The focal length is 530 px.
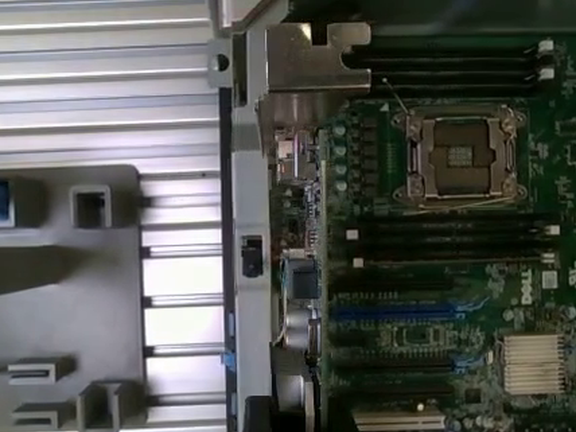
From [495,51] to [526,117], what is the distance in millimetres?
55

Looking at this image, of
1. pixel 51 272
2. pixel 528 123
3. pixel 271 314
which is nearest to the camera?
pixel 271 314

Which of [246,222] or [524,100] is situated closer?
[246,222]

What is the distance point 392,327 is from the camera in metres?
0.401

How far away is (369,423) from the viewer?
38.5cm

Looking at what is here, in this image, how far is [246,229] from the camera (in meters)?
0.250

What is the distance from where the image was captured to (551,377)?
402 millimetres

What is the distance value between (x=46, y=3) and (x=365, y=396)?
1.293ft

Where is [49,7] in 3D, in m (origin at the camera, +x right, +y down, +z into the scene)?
(-0.189, -0.165, 0.420)

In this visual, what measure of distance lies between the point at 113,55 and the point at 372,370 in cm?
31.6

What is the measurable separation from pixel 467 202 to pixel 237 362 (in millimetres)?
238

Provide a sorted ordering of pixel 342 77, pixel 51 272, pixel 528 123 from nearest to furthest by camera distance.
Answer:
pixel 342 77, pixel 51 272, pixel 528 123

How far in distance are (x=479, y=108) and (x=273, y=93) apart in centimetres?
30.3

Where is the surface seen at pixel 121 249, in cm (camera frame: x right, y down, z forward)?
(-13.0, 2.6, 40.8)

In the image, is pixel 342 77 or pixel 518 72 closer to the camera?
pixel 342 77

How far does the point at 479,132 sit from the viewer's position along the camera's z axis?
0.410 metres

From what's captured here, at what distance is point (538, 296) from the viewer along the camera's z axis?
410 mm

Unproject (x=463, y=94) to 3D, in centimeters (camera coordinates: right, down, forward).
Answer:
(13.1, -9.0, 41.2)

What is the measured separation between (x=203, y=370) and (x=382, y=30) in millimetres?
293

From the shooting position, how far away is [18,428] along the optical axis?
39.6 cm

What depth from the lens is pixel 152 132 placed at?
1.374ft

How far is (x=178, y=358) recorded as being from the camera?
41.0 centimetres

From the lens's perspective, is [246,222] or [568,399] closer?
[246,222]
